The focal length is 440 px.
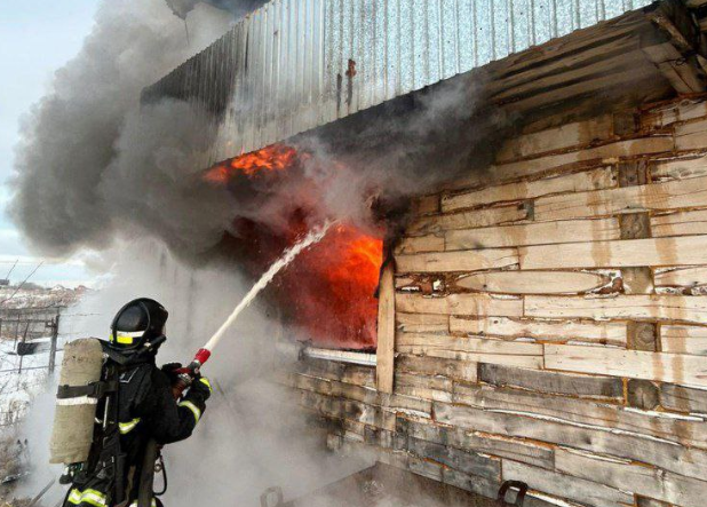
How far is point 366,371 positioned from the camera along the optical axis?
5563 millimetres

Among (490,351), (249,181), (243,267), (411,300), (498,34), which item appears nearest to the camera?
(498,34)

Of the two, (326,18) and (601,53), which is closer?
(601,53)

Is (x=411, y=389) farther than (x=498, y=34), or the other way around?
(x=411, y=389)

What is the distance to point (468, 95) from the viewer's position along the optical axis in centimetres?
382

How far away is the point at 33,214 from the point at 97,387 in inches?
328

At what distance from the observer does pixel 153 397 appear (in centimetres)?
376

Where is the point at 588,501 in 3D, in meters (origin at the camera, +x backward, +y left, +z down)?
(-3.51, -1.84, 1.94)

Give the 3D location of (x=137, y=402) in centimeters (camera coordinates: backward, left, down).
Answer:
(-362, 170, 117)

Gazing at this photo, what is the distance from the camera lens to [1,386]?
11.9 meters

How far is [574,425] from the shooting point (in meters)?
3.59

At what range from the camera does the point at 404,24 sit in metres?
3.57

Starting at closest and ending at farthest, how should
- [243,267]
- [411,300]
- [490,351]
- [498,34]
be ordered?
[498,34] → [490,351] → [411,300] → [243,267]

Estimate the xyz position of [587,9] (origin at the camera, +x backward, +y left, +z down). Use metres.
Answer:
(-2.53, -1.41, -1.47)

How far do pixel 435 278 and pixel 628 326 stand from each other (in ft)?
6.17

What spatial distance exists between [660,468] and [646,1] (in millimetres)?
3097

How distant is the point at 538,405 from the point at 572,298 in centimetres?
98

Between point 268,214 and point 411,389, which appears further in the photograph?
point 268,214

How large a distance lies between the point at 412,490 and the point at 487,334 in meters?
1.99

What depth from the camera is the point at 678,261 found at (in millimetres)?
3130

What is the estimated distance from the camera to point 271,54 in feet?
17.2

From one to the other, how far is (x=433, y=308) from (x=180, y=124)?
16.2 ft

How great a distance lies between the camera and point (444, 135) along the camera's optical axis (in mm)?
4270
